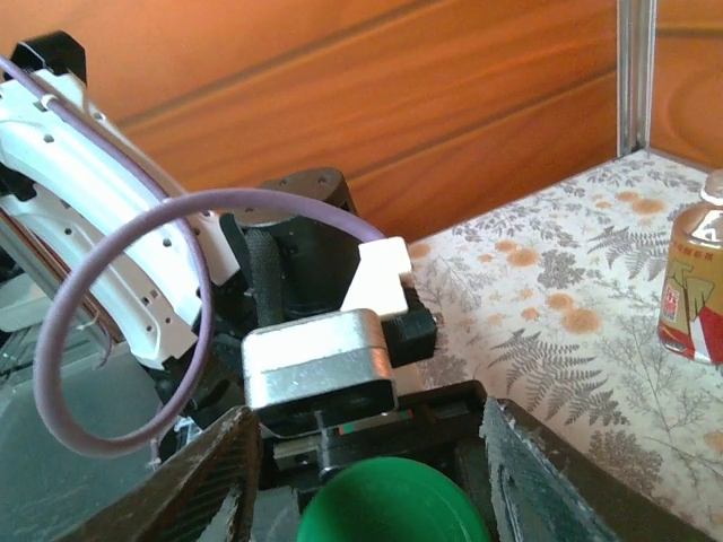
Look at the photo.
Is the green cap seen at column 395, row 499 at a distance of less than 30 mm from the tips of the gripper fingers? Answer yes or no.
yes

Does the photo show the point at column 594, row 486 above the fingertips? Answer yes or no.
no

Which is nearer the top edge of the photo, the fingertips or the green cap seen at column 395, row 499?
the fingertips

